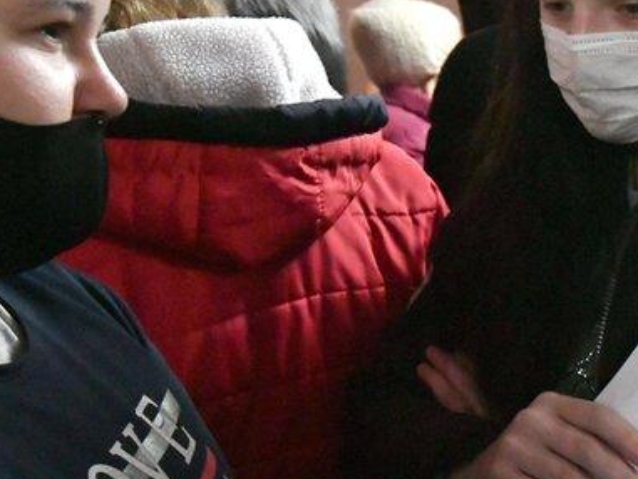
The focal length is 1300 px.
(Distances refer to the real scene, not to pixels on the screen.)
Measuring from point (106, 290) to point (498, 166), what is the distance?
373 mm

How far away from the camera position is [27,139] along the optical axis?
89 centimetres

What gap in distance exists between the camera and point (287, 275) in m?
1.23

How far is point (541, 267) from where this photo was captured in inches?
45.6

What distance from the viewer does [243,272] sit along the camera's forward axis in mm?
1204

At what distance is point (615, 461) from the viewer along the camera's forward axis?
0.91 metres

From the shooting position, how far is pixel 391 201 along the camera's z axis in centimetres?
134

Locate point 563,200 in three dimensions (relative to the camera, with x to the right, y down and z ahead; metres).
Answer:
(0.22, -0.04, 1.18)

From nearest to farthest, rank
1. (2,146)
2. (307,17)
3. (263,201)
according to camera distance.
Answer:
(2,146), (263,201), (307,17)

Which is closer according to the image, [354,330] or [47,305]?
[47,305]

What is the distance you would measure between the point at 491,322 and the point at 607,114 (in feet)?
0.69

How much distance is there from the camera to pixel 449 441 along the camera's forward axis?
1097 millimetres

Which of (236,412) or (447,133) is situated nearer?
(236,412)

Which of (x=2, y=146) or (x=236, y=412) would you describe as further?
(x=236, y=412)

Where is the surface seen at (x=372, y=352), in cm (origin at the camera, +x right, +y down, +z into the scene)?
(5, 11, 128)

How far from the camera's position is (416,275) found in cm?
134

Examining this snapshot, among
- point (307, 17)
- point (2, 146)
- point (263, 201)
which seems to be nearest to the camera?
point (2, 146)

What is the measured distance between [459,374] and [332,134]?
24 centimetres

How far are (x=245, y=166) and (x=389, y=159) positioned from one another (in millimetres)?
257

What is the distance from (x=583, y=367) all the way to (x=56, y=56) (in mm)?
504

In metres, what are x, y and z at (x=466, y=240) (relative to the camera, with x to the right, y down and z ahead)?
(0.14, 0.00, 1.19)

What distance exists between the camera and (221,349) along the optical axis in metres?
1.20

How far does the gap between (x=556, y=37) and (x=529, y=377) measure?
30 cm
